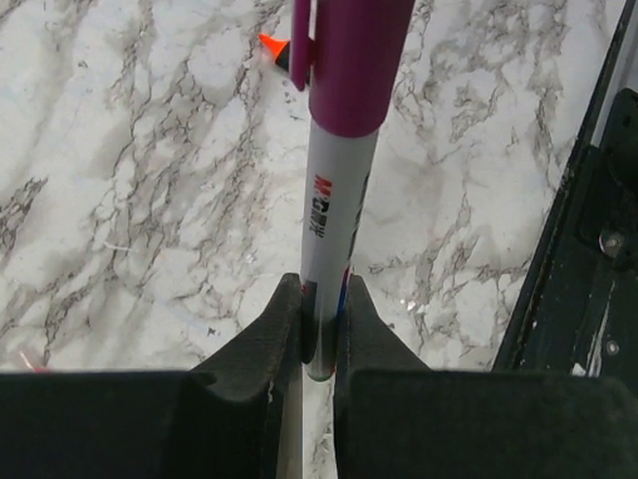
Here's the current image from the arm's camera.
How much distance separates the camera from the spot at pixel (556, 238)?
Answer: about 17.6 in
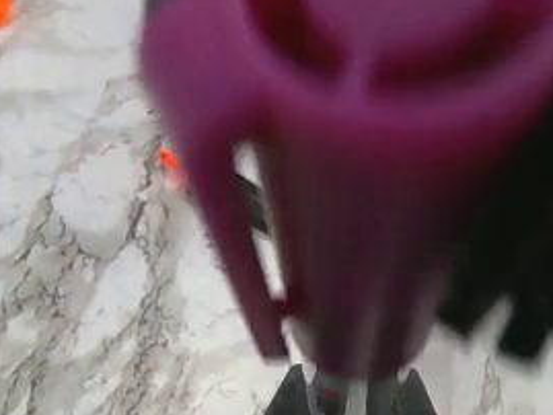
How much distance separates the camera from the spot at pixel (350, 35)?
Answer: about 1.7 in
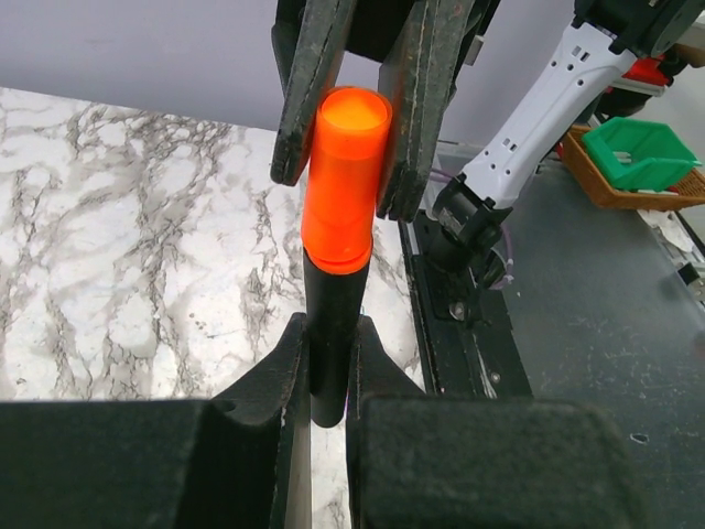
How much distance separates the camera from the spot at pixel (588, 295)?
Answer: about 26.4 in
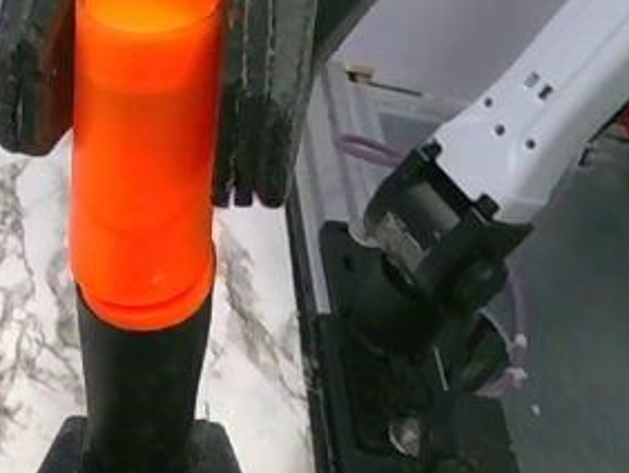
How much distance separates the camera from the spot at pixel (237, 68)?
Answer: about 3.2 in
